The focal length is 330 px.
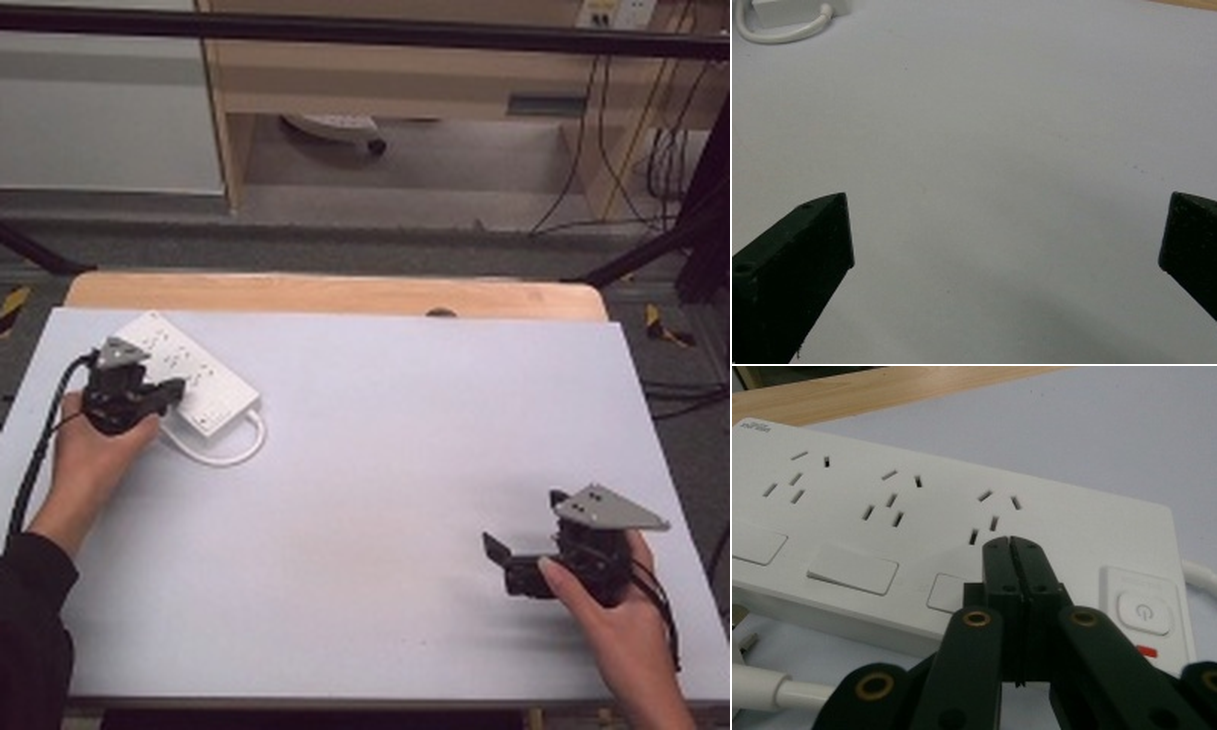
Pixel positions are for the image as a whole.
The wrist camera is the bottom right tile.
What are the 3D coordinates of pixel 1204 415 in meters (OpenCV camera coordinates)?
(0.171, -0.099, 0.243)

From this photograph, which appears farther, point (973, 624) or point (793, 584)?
point (793, 584)

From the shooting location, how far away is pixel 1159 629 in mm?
109

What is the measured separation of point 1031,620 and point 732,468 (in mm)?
146

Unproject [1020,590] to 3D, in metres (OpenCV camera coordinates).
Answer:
(0.011, 0.010, 0.079)

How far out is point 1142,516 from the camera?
143 millimetres

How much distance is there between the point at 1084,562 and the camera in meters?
0.126

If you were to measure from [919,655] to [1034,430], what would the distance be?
16.5 cm

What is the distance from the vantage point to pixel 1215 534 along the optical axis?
17.3cm

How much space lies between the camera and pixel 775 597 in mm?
112

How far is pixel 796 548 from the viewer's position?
121 millimetres

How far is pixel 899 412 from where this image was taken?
221 mm

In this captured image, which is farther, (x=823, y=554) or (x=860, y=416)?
(x=860, y=416)

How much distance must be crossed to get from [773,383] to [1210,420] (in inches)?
63.02

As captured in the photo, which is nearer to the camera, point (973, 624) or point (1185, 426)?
point (973, 624)

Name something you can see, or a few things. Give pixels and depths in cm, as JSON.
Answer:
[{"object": "power switch", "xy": [1143, 610], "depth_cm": 11.3}, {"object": "power strip", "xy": [881, 518], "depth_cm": 13.2}]

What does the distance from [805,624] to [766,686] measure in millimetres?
33

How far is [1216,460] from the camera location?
0.211 meters
